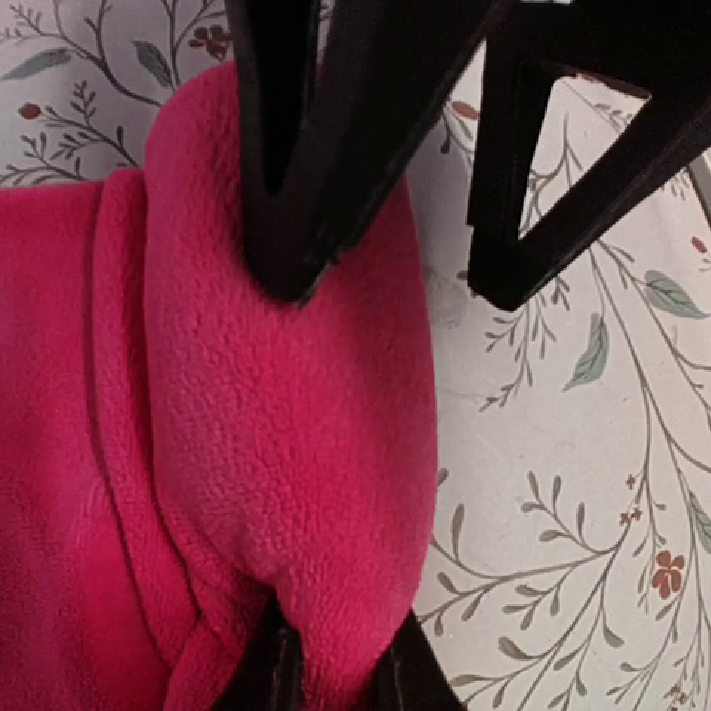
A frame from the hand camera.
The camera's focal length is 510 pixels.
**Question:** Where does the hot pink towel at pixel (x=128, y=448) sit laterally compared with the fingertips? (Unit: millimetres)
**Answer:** Left: 45 millimetres

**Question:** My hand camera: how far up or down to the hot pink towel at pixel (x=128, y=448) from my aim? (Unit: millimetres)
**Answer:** Up: 25 millimetres

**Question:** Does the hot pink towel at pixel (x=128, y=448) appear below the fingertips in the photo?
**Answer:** No

